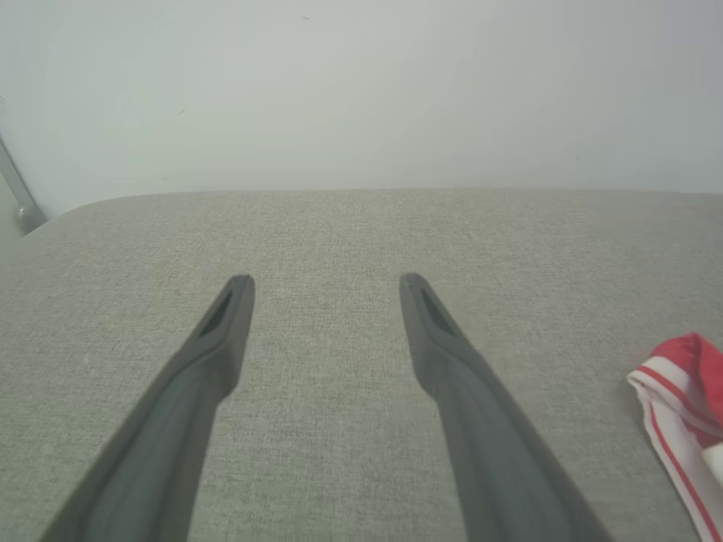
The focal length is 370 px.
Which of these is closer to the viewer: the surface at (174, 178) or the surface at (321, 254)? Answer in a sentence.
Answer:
Of the surface at (174, 178) and the surface at (321, 254), the shallower in depth is the surface at (321, 254).
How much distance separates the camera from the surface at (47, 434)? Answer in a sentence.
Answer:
Measured from the camera, the surface at (47, 434) is 180 millimeters away.
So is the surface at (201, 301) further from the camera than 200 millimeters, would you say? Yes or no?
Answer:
yes
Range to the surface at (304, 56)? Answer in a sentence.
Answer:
From the viewpoint of this photo, the surface at (304, 56) is 510 millimeters away.
